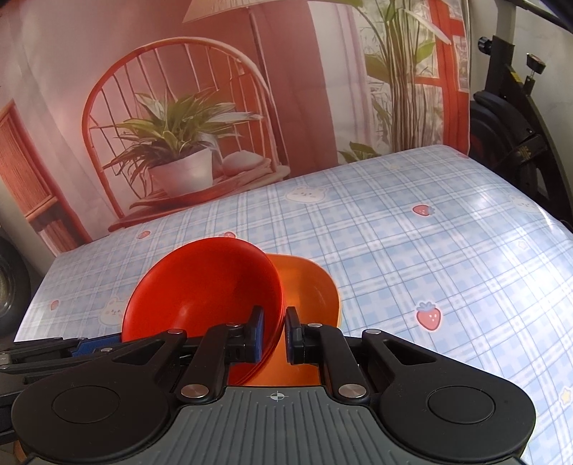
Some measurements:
Under 61cm from the camera, the point at [353, 187]? (Y/N)
Answer:
Y
How far apart, point to point, are the point at [353, 187] and the point at [65, 129]? Roughly is fine.
Answer:
59cm
distance from camera to the point at [54, 317]? Roughly is fine.
Answer:
34cm
